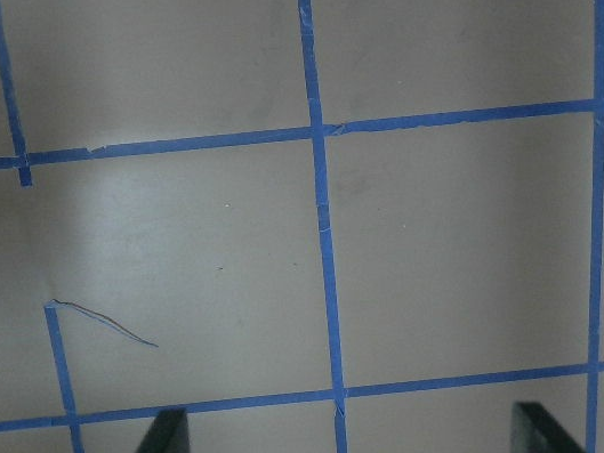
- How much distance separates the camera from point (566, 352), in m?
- About 0.488 metres.
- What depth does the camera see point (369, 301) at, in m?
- The depth is 0.474 metres.
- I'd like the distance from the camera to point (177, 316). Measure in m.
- It's roughly 0.472 metres from the lens.
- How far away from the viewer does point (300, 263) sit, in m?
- 0.465 metres, roughly.
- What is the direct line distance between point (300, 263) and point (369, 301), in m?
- It comes to 0.071 metres.
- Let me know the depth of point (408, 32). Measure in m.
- Roughly 0.427 metres.
